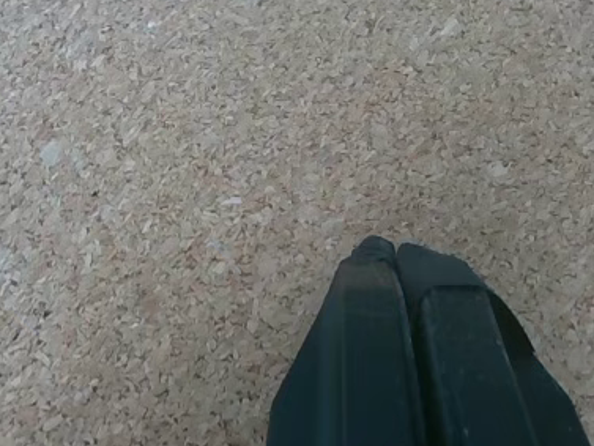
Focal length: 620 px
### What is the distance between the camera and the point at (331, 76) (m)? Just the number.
0.126

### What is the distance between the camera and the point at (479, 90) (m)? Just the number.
0.120

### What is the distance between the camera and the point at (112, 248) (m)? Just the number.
0.115

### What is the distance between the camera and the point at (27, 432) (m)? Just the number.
0.103

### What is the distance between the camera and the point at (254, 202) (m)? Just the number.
0.116

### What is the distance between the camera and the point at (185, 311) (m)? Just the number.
0.108

